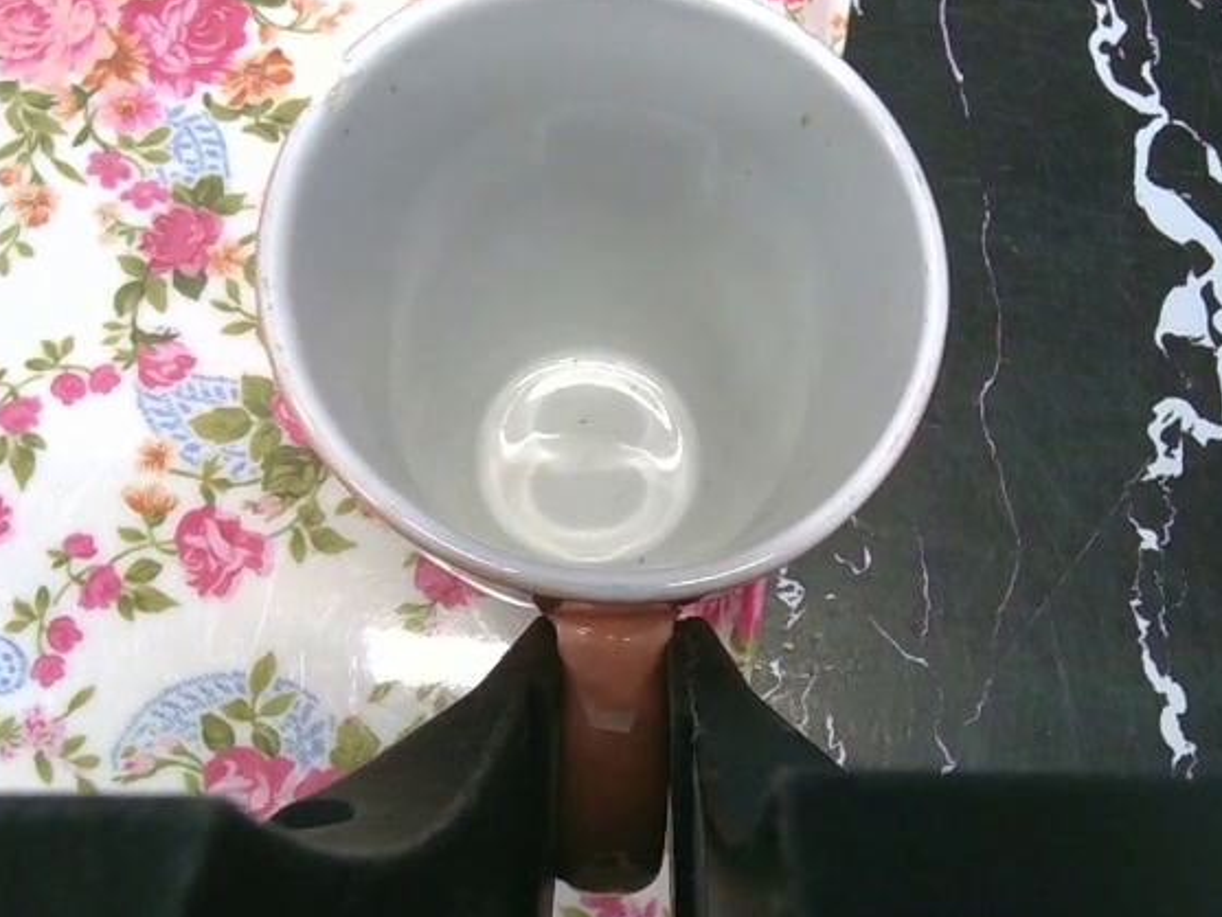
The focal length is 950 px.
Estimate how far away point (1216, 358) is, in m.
0.236
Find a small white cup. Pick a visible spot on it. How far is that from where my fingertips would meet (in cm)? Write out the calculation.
Where the fingertips would meet: at (616, 638), depth ≈ 14.9 cm
Small white cup: at (604, 273), depth ≈ 15.5 cm
Ahead = object depth - fingertip depth = 15.5 - 14.9 = 0.6 cm
Right of the fingertips ≈ -0.2 cm
Down from the fingertips ≈ -5.9 cm
Distance = √(ahead² + right² + down²) = √(0.6² + (-0.2)² + (-5.9)²) = 5.9 cm
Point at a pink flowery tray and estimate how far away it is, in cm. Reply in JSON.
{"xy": [80, 597], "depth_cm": 19.7}
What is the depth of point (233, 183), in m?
0.218
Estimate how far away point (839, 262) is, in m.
0.131
